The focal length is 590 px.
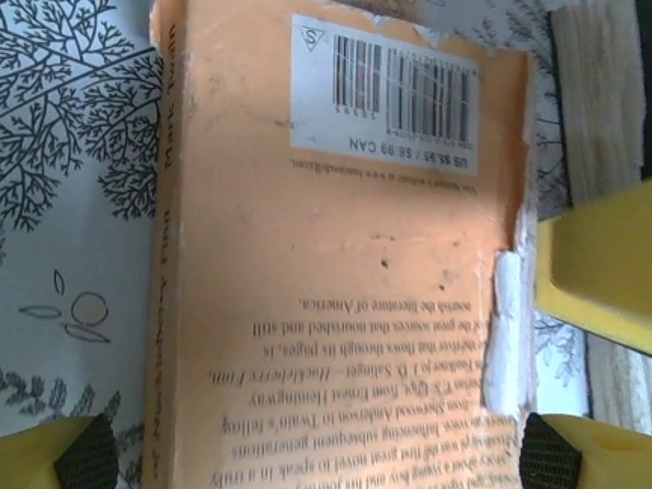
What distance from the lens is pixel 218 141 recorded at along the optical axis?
122mm

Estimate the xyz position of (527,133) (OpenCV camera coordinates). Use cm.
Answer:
(5.7, -3.2, 16.8)

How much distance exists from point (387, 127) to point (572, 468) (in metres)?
0.09

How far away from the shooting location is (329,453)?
0.419ft

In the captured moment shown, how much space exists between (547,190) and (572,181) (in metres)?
0.01

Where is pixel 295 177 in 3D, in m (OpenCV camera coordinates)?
(-0.007, -0.015, 0.130)

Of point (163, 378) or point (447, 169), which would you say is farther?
point (447, 169)

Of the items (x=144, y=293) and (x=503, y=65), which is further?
(x=503, y=65)

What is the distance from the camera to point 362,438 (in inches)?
5.23

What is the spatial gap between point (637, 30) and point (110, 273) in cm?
20.7

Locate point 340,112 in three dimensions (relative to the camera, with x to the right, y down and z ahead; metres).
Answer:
(0.003, -0.031, 0.138)

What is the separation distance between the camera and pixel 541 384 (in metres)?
0.21

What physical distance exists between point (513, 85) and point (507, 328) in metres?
0.07

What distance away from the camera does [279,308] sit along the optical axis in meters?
0.12

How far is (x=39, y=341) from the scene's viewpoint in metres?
0.12

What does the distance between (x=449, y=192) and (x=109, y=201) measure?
3.31 inches

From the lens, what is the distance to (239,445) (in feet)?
0.38

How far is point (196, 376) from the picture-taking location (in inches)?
4.47

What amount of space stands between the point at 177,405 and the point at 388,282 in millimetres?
57

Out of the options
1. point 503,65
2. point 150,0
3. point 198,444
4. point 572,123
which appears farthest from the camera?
point 572,123

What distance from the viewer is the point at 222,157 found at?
12.2 centimetres

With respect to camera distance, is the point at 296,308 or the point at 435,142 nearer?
the point at 296,308

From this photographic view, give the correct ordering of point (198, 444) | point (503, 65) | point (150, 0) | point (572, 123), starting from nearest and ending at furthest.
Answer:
1. point (198, 444)
2. point (150, 0)
3. point (503, 65)
4. point (572, 123)
